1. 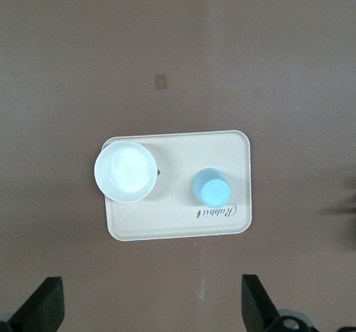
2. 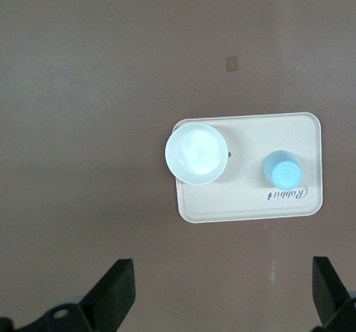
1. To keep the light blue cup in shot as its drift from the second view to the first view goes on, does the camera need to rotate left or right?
left
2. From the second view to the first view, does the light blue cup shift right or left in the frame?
left
